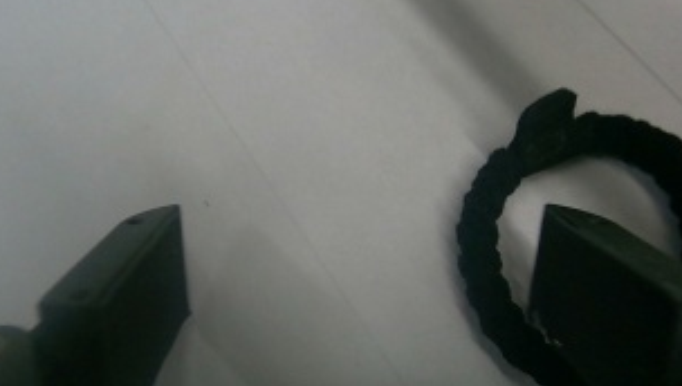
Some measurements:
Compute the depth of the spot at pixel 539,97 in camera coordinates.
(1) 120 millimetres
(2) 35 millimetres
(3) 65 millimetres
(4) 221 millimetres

1

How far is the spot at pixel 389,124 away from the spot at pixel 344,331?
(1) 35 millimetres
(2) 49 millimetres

2

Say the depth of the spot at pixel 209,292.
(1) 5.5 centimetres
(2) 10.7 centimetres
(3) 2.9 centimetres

2

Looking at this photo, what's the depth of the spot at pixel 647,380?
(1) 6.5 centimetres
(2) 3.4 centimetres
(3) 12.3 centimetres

1

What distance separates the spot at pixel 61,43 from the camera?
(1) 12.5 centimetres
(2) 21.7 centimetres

1

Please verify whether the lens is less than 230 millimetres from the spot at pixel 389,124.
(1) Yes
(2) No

1

